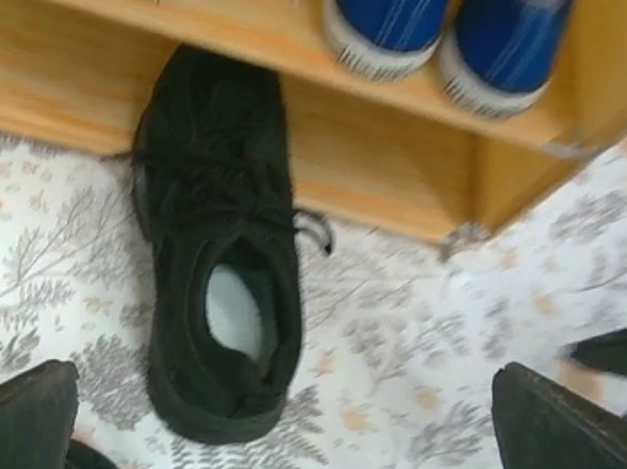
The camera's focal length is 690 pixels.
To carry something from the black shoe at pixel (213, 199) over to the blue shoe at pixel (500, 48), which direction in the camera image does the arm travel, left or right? Right.
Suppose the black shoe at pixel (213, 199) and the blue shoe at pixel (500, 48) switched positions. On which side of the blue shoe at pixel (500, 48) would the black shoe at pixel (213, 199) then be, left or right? Right.
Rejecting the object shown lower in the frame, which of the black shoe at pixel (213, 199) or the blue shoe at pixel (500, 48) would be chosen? The blue shoe.
